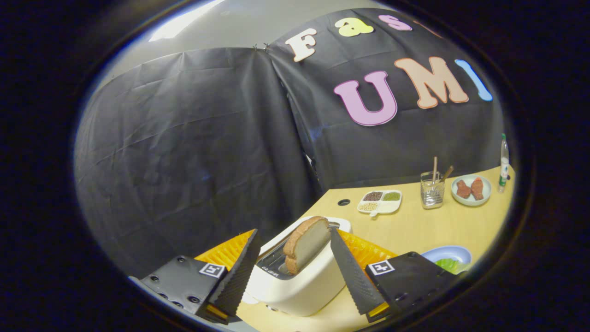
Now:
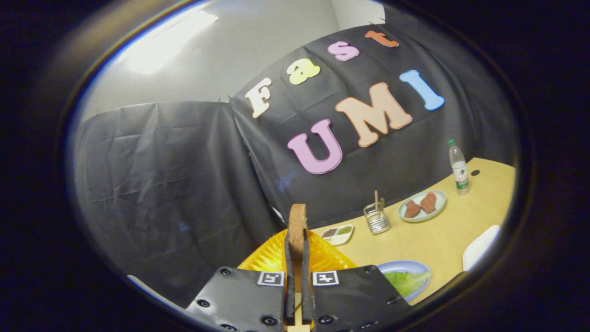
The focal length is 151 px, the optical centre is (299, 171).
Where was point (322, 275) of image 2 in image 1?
on the gripper
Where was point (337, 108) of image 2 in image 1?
[396, 63]
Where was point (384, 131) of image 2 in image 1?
[444, 99]
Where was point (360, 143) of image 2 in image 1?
[419, 103]
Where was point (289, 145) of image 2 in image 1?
[336, 90]
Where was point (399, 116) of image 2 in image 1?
[458, 92]
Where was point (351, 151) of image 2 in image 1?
[407, 108]
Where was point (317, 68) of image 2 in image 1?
[370, 27]
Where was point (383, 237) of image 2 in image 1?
[435, 214]
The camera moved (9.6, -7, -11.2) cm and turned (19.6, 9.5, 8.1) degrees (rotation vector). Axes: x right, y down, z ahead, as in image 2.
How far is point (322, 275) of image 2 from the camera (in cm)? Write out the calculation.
In image 1: it moves with the camera, so can't triangulate
Depth ~ 6.2 cm
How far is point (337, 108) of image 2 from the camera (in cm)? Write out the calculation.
In image 1: (396, 63)
Lens distortion: too large to triangulate
Depth ~ 82.4 cm
